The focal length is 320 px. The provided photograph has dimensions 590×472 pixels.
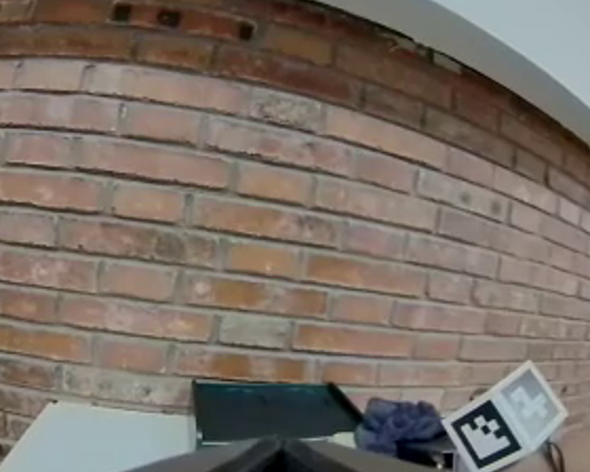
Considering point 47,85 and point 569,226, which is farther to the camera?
point 569,226

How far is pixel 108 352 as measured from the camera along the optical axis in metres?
0.425

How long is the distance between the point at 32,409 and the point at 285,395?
0.437 metres

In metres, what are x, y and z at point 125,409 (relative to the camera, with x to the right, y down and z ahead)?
(-0.279, 0.279, 0.431)

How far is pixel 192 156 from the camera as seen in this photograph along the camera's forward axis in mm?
452

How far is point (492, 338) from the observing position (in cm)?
61.4

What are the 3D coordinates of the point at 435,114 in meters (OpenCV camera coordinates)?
(0.254, -0.225, 0.551)

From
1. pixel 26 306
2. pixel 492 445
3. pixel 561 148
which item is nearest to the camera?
pixel 492 445

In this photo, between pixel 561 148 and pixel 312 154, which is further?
pixel 561 148

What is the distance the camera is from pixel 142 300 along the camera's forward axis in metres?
0.440

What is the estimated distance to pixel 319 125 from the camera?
0.499m

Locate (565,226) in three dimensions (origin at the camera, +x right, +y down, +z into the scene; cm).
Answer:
(67.2, -4.3, 66.6)

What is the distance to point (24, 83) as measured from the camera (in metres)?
0.383

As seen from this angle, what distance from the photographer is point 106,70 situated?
416 mm

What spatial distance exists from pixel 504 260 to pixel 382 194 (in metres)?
0.329

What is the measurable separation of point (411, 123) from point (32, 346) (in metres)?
0.735

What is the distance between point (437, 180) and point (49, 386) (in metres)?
0.758

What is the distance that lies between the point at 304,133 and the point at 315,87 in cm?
8.0

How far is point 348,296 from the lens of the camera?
1.710ft

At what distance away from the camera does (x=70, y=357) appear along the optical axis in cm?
40.9

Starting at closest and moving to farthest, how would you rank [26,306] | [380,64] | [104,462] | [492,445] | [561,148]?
[492,445] < [104,462] < [26,306] < [380,64] < [561,148]

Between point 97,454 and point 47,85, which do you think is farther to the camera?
point 47,85

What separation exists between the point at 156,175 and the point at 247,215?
145 millimetres
